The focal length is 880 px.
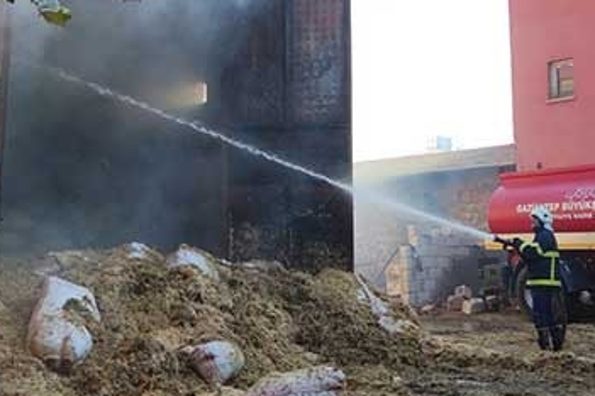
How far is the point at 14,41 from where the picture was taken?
851 centimetres

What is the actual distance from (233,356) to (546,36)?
48.7 ft

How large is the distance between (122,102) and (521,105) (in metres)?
12.3

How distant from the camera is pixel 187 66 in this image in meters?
10.5

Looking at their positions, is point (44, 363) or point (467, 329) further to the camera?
point (467, 329)

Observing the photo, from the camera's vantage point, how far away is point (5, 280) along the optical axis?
7386 millimetres

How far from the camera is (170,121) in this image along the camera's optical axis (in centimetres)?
1022

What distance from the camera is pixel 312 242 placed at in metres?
9.60

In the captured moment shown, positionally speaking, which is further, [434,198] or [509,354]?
[434,198]

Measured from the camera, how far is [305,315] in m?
8.44

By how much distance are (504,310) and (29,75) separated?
9.33 metres

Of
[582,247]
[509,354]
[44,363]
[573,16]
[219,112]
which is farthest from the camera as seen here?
[573,16]

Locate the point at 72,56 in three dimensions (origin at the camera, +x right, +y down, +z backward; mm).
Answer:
(-2528, -1593, -9966)

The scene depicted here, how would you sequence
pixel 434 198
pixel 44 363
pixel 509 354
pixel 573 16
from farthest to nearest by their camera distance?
1. pixel 434 198
2. pixel 573 16
3. pixel 509 354
4. pixel 44 363

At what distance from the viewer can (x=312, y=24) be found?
32.7ft

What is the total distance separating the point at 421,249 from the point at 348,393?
34.7 feet

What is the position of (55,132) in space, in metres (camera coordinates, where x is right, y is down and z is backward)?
(-2.74, -0.74, -10.06)

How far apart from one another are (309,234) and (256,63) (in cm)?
210

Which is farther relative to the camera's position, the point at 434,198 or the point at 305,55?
the point at 434,198

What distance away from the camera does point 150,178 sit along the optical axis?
33.0 feet

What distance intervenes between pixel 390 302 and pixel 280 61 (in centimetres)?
301

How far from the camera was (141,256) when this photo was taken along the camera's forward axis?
8.17 m

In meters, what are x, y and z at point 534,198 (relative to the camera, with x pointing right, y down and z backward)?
(3.61, 0.01, -13.20)
